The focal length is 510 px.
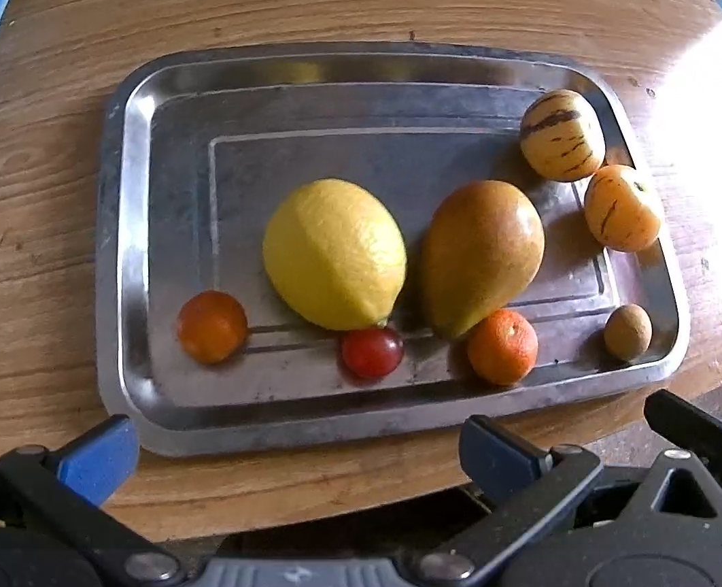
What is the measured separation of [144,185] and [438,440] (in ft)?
0.60

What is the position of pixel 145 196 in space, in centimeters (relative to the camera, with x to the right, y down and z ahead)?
(-10.4, -4.8, 22.6)

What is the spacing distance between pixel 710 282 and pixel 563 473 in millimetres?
268

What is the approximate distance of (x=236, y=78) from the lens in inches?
9.72

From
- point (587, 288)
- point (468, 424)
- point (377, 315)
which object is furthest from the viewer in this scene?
point (587, 288)

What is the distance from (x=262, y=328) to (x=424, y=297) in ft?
0.24

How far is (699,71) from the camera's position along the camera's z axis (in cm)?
33.2

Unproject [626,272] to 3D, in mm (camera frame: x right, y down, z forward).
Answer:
(153, -12, 260)

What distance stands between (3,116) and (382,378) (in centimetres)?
25.9

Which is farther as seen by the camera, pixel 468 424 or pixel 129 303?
pixel 129 303

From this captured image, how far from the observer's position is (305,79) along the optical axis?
0.839 feet

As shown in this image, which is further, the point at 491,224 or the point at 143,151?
the point at 143,151

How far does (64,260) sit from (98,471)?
0.494ft

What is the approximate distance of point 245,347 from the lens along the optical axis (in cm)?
21.6

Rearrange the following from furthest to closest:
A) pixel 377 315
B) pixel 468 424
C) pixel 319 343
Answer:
pixel 319 343
pixel 377 315
pixel 468 424

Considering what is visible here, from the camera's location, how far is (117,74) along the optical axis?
245 millimetres

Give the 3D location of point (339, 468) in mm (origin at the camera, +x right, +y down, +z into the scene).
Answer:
(-8, 75, 208)

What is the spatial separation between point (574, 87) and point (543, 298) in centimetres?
14.6

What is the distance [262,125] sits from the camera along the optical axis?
0.25 metres

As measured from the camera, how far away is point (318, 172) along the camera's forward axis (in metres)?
0.24

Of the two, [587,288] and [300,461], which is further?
[587,288]

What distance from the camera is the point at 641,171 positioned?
26.6 centimetres

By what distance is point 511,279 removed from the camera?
0.20 metres
